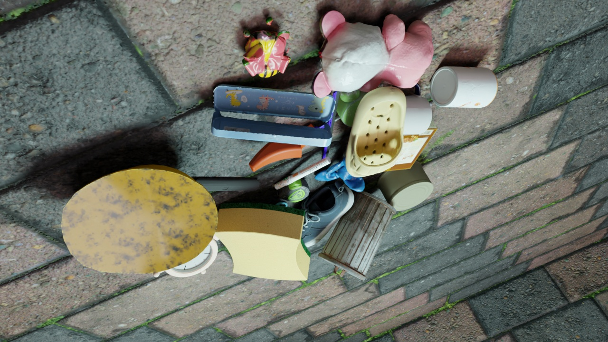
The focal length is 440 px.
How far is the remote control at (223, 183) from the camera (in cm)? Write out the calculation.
Opposite edges: (199, 183), (260, 183)
Physical span across the view: about 13.0 cm
Apparent span = 260 - 199 = 61 px
Depth = focal length * physical span / apparent span = 440 * 13.0 / 61 = 93.8 cm
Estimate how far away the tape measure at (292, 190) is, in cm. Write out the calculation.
Opposite edges: (280, 198), (308, 185)
Physical span across the view: about 7.2 cm
Apparent span = sqrt((308 - 280)^2 + (198 - 185)^2) = 31 px
Depth = focal length * physical span / apparent span = 440 * 7.2 / 31 = 102.2 cm
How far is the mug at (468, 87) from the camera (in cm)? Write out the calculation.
Opposite edges: (430, 86), (497, 88)
Physical span across the view: about 13.7 cm
Apparent span = sqrt((497 - 430)^2 + (88 - 86)^2) = 67 px
Depth = focal length * physical span / apparent span = 440 * 13.7 / 67 = 90.0 cm
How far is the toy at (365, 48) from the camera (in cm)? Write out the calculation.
Opposite edges: (320, 54), (433, 54)
Physical span across the view: about 18.9 cm
Apparent span = 433 - 320 = 113 px
Depth = focal length * physical span / apparent span = 440 * 18.9 / 113 = 73.6 cm
